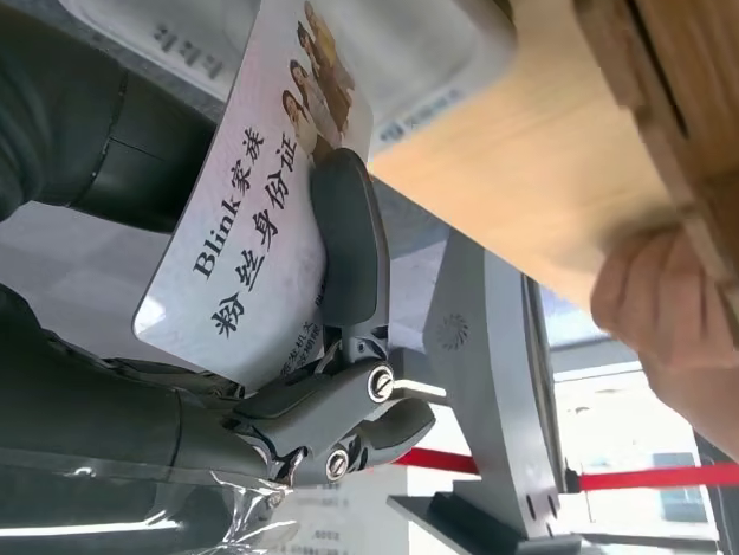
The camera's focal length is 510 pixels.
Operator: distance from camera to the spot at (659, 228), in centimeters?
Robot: 32.0 cm.
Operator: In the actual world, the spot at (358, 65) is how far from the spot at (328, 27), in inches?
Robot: 0.7 in.
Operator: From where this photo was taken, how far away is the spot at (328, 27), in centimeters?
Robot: 14.9 cm.
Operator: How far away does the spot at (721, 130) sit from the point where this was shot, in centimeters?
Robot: 14.8 cm.
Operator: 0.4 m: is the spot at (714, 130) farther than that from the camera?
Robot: No.
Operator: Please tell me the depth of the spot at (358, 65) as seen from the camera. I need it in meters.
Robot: 0.165 m.
